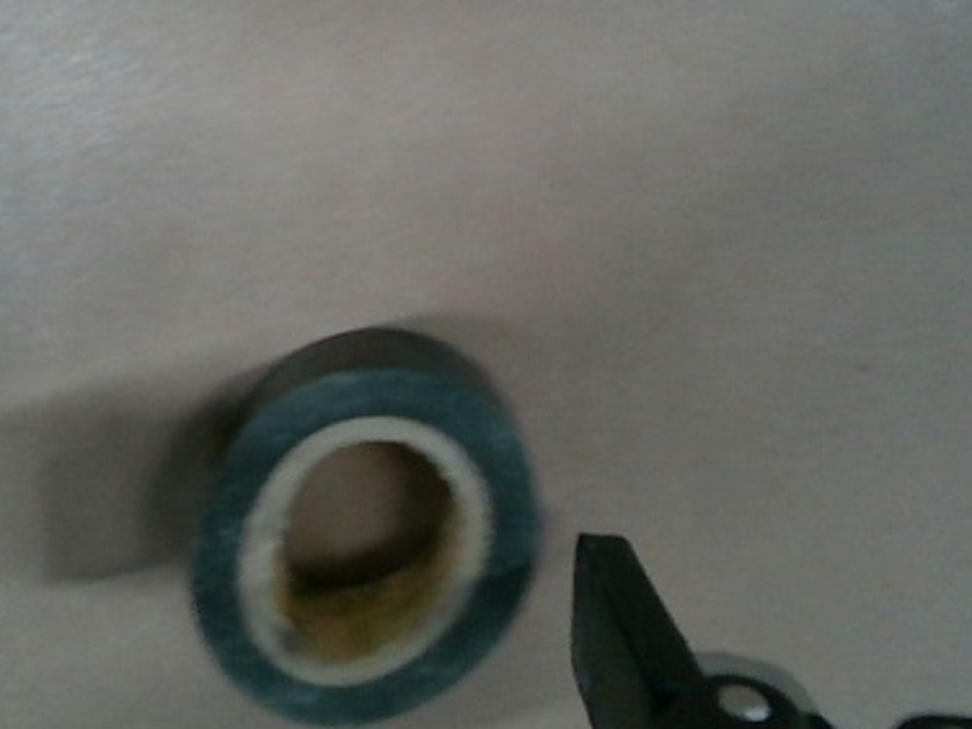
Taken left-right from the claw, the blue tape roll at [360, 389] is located 0.5 inches to the right.
